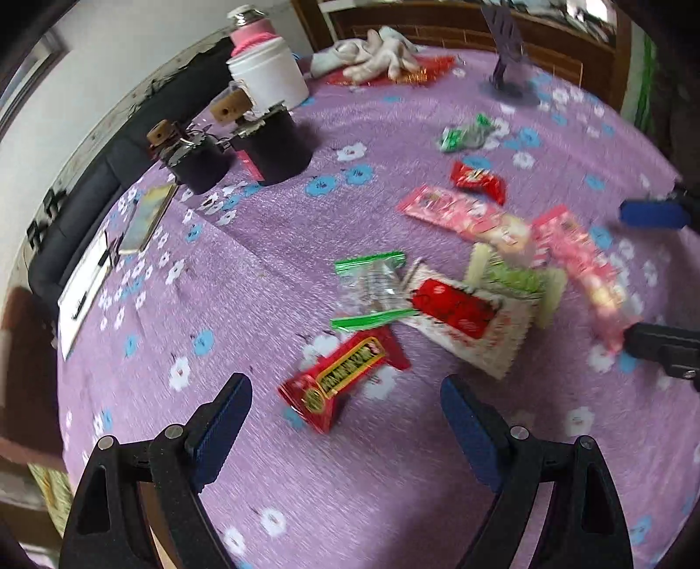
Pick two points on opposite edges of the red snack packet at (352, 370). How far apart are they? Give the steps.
Physical span: about 6.3 cm
Edge pixels: (298, 413), (394, 337)
Span in the image = sqrt((394 - 298)^2 + (413 - 337)^2) = 122 px
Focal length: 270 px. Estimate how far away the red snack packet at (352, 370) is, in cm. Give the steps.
Depth = focal length * physical span / span in the image = 270 * 6.3 / 122 = 13.9 cm
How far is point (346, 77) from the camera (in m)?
0.27
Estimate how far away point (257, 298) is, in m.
0.17
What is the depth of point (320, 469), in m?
0.12
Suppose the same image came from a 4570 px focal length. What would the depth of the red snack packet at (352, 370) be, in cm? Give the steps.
Depth = focal length * physical span / span in the image = 4570 * 6.3 / 122 = 236.0 cm
